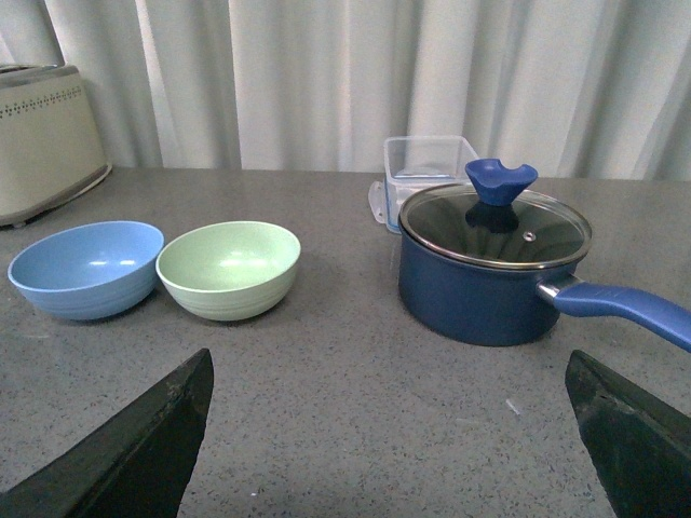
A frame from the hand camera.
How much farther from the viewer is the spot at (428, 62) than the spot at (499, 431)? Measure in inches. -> 14.4 inches
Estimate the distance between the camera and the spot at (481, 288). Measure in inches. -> 13.5 inches
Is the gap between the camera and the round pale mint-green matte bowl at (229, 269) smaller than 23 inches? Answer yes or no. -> yes
